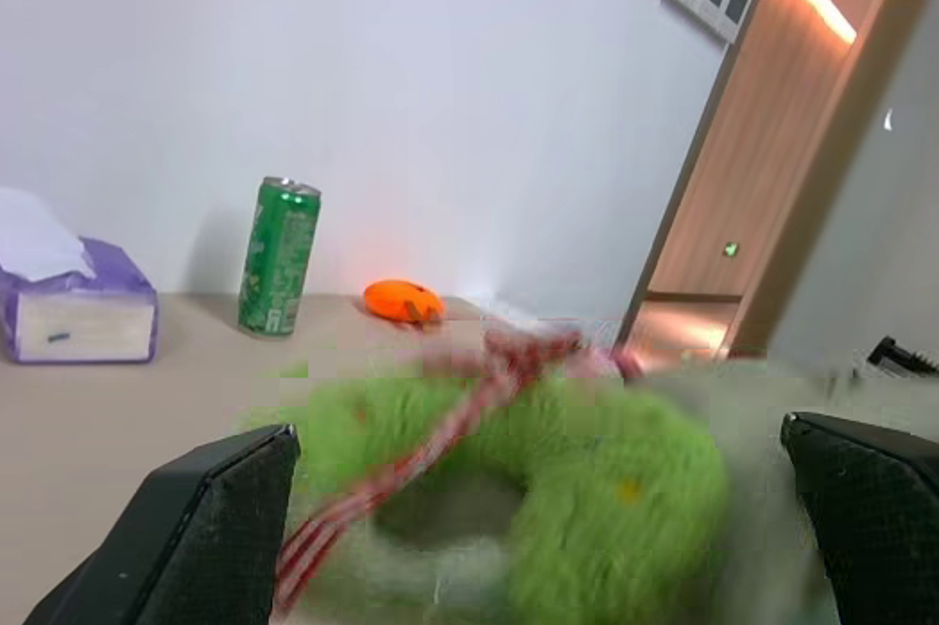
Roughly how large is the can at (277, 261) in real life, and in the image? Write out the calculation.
Physical span ~ 14.1 cm
Edges: (263, 335), (293, 181)
Span in the image = sqrt((293 - 263)**2 + (335 - 181)**2) = 157 px
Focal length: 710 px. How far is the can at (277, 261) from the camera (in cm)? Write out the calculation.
Distance from the camera = focal length * physical span / span in the image = 710 * 14.1 / 157 = 63.8 cm
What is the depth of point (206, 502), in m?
0.07
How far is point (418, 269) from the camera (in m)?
0.91
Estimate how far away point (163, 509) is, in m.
0.07
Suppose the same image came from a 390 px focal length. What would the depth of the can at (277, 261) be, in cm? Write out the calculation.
Distance from the camera = focal length * physical span / span in the image = 390 * 14.1 / 157 = 35.0 cm
